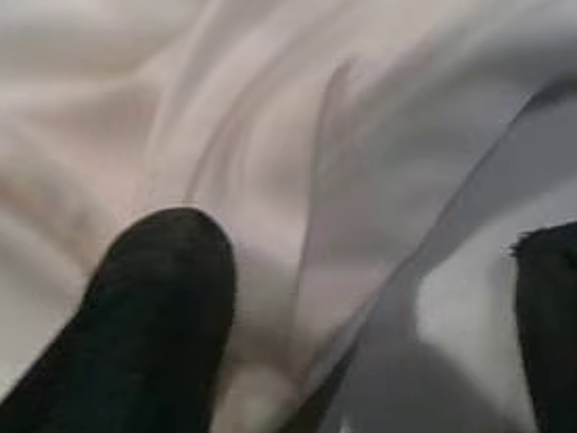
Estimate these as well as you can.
| which farther the spot at pixel (519, 28) or the spot at pixel (26, 3) | the spot at pixel (26, 3) |
| range the spot at pixel (251, 350) to the spot at pixel (519, 28) | 0.06 m |
| 3D dist the spot at pixel (460, 398) to the spot at pixel (26, 3) | 0.09 m |
| dist the spot at pixel (314, 26) to the spot at pixel (387, 109) | 0.02 m |
